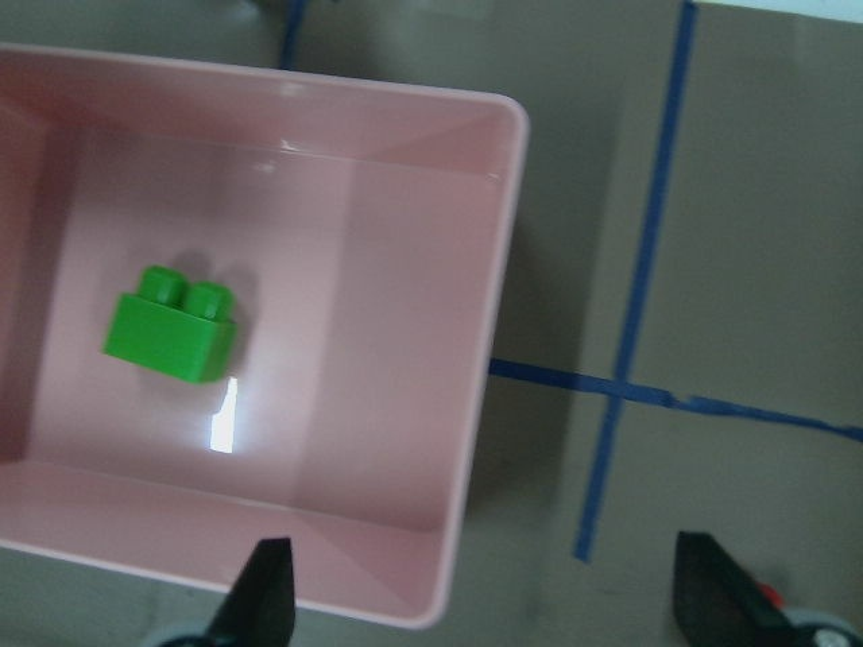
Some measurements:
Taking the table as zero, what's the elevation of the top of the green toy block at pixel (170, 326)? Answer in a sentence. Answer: The top of the green toy block at pixel (170, 326) is 4.0 centimeters above the table.
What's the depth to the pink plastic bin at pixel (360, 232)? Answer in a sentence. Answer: The depth at the pink plastic bin at pixel (360, 232) is 38.7 centimeters.
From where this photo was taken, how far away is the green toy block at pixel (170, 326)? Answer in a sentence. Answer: Looking through the camera, the green toy block at pixel (170, 326) is about 35.9 centimeters away.
